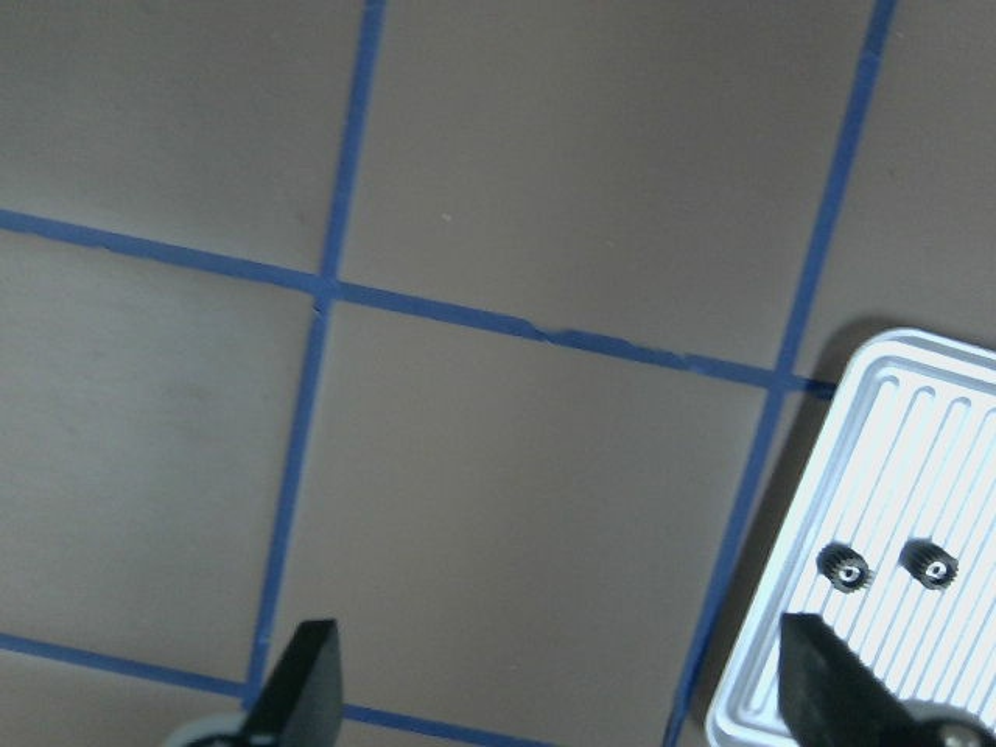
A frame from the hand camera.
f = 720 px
Compared with the fingertips, the smaller black gear near (842, 564) sits off to the side by 0.168m to the right.
Compared with the jaws, the ribbed metal tray near (900, 470) is off to the right.
Along the gripper's pointing direction, the ribbed metal tray near (900, 470) lies ahead of the fingertips by 0.223m.
The approach-axis offset between the TCP and the smaller black gear near (842, 564) is 0.217m.
